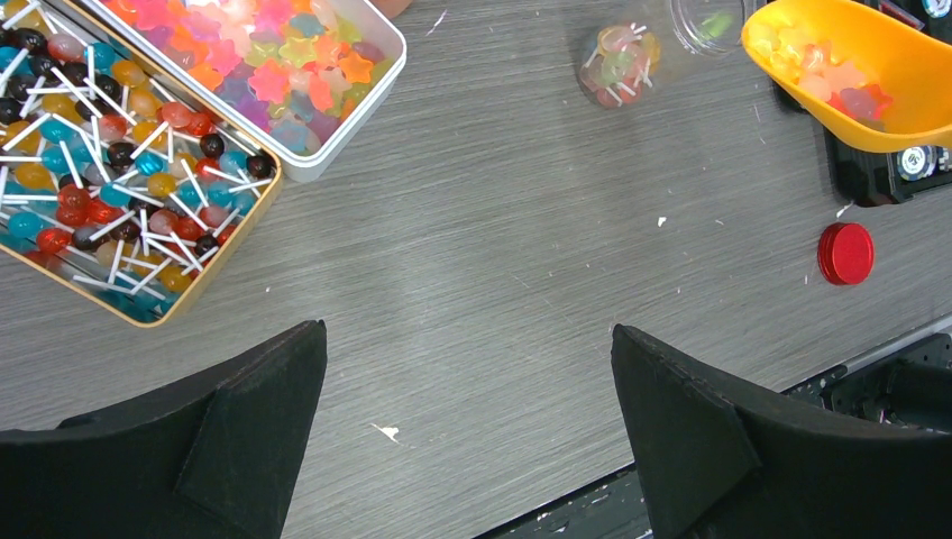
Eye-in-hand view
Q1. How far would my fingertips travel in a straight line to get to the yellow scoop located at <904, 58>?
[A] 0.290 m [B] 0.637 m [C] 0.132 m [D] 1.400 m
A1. [A]

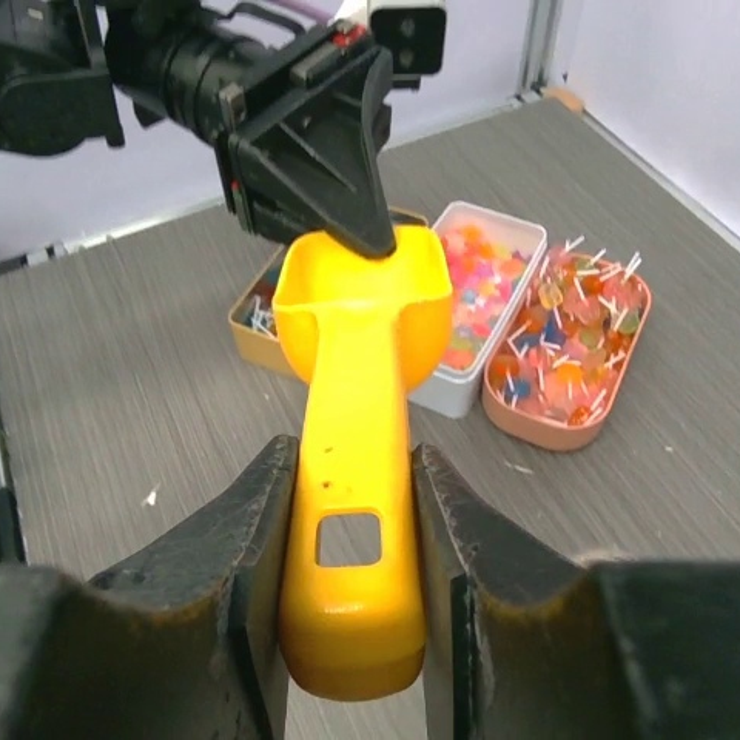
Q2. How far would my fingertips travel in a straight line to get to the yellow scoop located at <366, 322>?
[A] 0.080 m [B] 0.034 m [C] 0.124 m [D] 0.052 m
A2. [D]

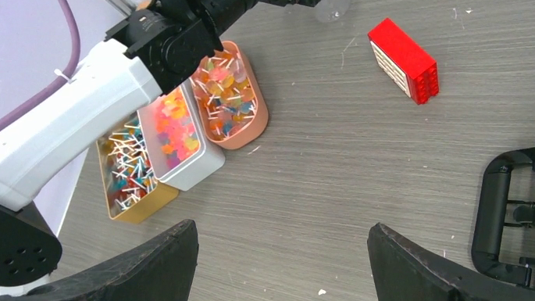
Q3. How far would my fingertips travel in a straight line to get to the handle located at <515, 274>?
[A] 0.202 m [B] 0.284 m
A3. [B]

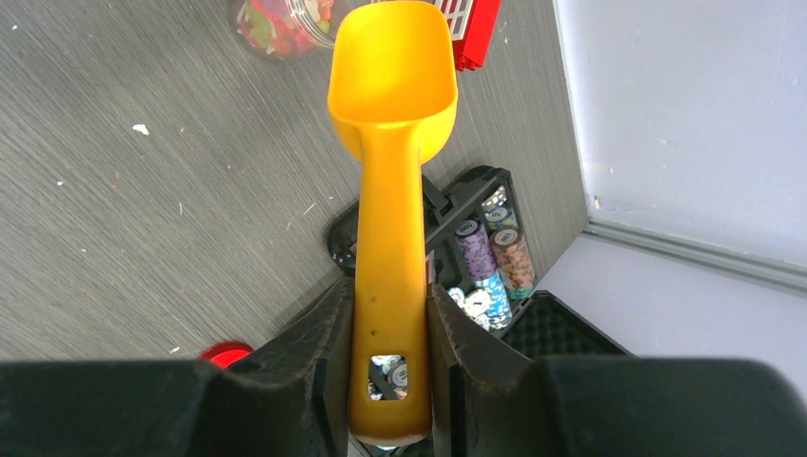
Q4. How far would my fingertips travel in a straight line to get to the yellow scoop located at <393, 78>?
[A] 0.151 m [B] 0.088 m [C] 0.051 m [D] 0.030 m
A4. [B]

